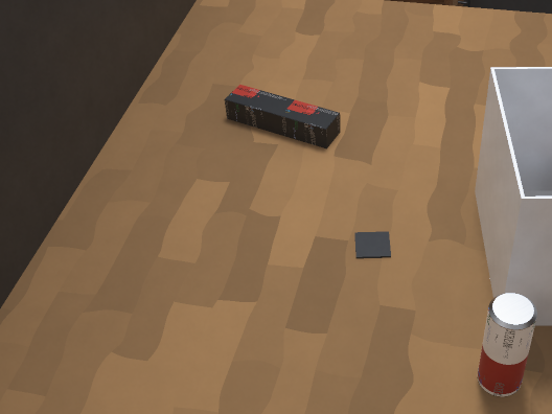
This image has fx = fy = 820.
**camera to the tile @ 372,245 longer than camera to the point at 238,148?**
No

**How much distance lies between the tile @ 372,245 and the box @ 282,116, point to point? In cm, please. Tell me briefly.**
Best guess: 29 cm.

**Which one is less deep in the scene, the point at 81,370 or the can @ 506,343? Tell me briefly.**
the can @ 506,343

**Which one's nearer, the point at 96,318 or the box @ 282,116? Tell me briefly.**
The point at 96,318 is nearer the lens.

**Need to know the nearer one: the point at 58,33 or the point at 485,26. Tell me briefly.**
The point at 58,33 is closer.

